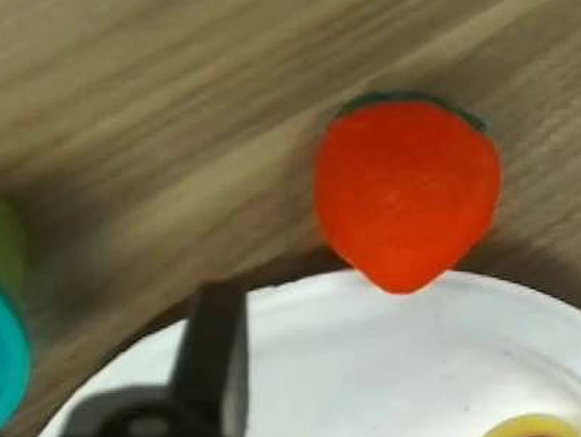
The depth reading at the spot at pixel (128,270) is 29.0 cm.
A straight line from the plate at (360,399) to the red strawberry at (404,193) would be 9.5 cm long.
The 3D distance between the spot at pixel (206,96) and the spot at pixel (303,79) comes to 2.5 cm.
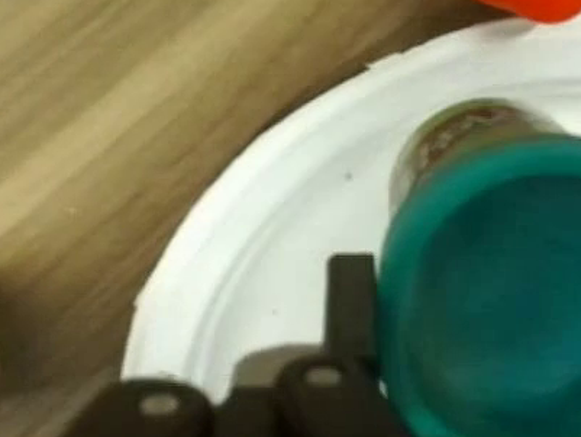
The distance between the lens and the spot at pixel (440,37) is 25.5 cm.
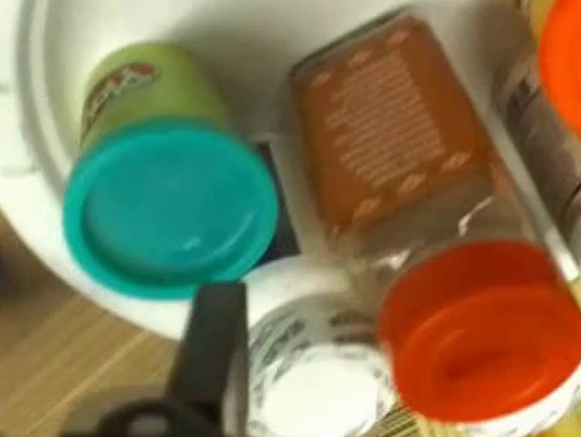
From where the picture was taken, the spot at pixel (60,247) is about 29.7 cm away.
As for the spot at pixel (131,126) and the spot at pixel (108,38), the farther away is the spot at pixel (108,38).
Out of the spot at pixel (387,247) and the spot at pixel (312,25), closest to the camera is the spot at pixel (387,247).
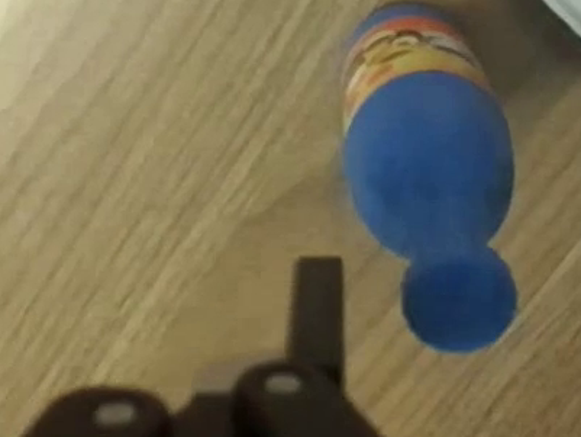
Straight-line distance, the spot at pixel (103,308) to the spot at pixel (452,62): 12.6 cm.
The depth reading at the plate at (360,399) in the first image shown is 31.6 cm.
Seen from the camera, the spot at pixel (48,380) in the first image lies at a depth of 30.4 cm.
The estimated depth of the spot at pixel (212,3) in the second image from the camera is 24.3 cm.
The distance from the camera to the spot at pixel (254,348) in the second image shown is 28.7 cm.
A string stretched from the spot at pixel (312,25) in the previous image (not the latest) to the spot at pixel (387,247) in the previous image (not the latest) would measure 8.2 cm.
